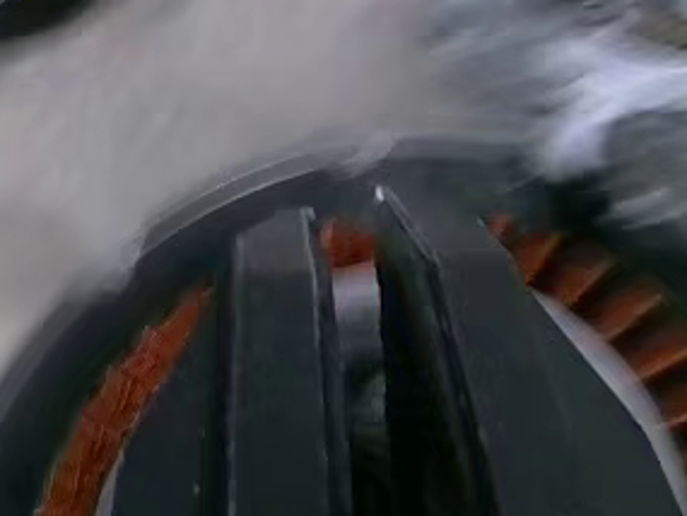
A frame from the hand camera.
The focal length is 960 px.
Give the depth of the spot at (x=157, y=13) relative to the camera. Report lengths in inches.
8.1
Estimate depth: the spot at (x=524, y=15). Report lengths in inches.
5.7
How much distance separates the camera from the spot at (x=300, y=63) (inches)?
7.1
